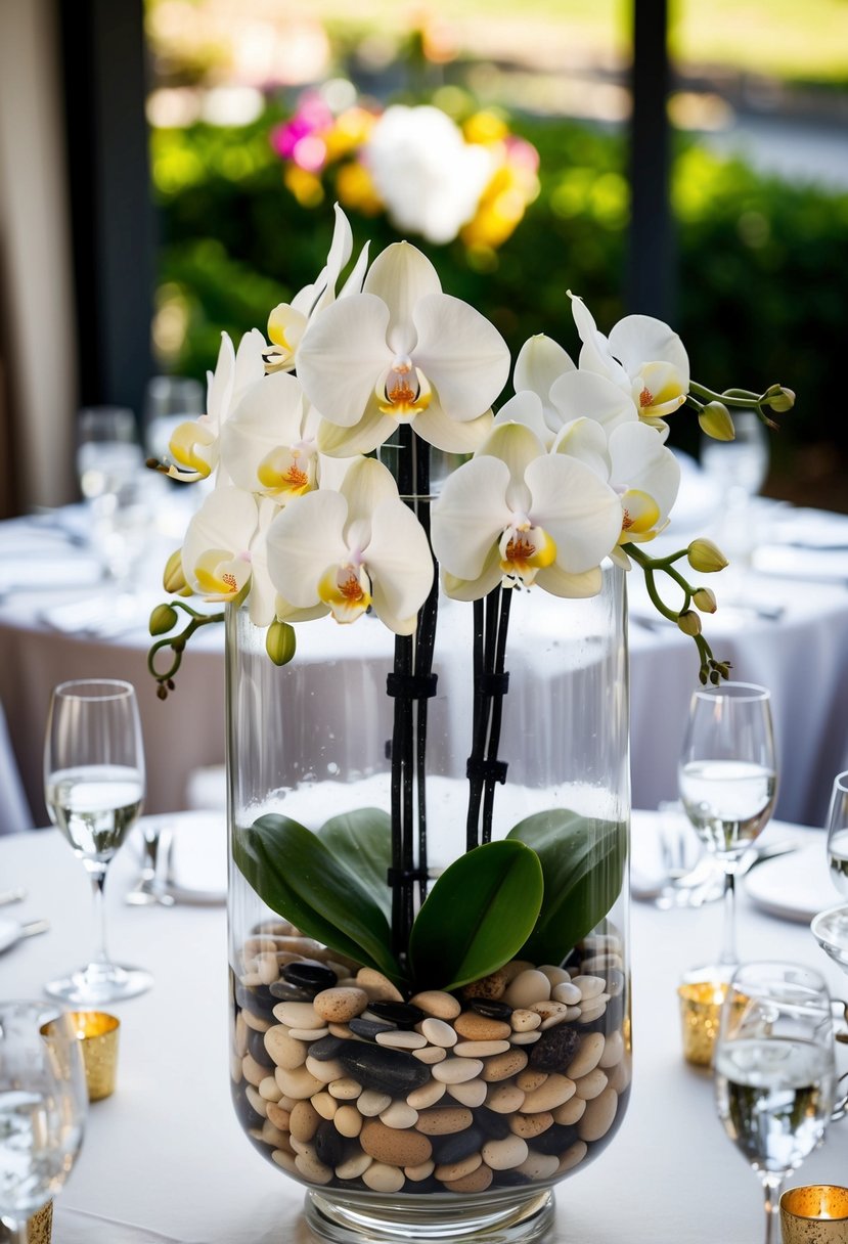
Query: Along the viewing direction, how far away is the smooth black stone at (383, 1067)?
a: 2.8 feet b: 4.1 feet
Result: b
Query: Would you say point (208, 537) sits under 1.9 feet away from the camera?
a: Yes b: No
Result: b
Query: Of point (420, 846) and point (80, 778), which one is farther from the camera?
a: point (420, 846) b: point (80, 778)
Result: b
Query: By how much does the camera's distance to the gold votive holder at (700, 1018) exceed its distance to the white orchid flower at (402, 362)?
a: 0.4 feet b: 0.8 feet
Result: b
